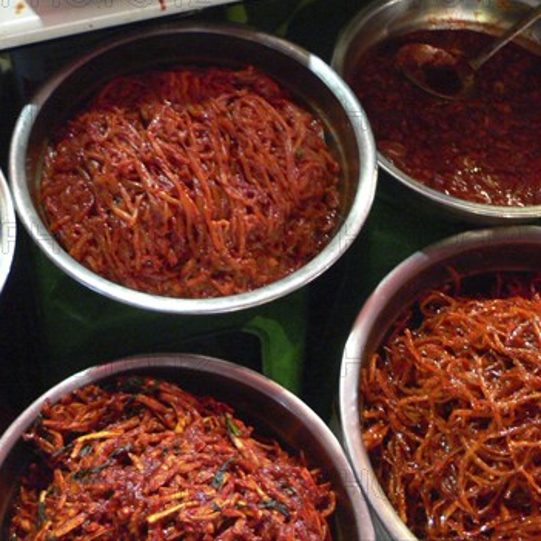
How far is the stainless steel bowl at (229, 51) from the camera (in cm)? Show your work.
Edge pixels: (8, 170), (377, 170)
True size ≈ 32.7 cm
Apparent size = 377 - 8 = 369 px
Focal length ≈ 1080 px
Distance = focal length * true size / apparent size = 1080 * 32.7 / 369 = 95.7 cm
